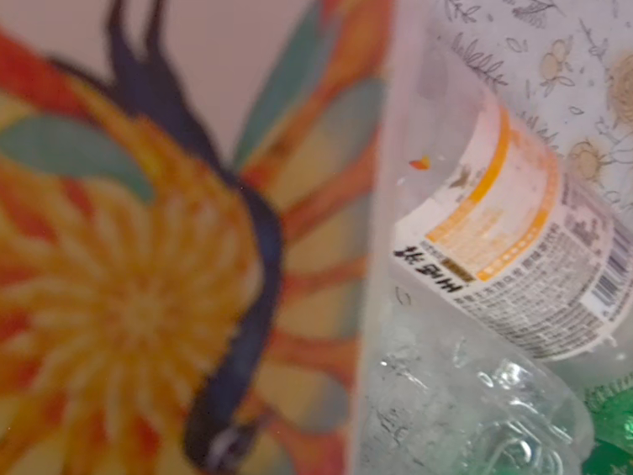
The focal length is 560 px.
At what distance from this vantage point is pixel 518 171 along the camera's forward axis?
176 mm

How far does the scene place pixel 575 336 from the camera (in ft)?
0.693

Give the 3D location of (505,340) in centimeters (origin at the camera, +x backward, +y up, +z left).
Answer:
(-21.0, -2.9, -5.3)

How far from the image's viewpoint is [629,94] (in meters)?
0.308

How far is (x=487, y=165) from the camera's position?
0.168m

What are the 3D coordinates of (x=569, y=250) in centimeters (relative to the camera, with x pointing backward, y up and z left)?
(-19.3, -0.2, -6.4)

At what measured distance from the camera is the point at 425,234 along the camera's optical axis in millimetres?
170

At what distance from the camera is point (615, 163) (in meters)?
0.311

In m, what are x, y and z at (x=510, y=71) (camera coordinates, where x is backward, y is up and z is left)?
(-0.261, 0.062, -0.070)

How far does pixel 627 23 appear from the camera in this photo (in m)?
0.299

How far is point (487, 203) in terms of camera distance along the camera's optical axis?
6.78 inches

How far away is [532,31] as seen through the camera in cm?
26.5
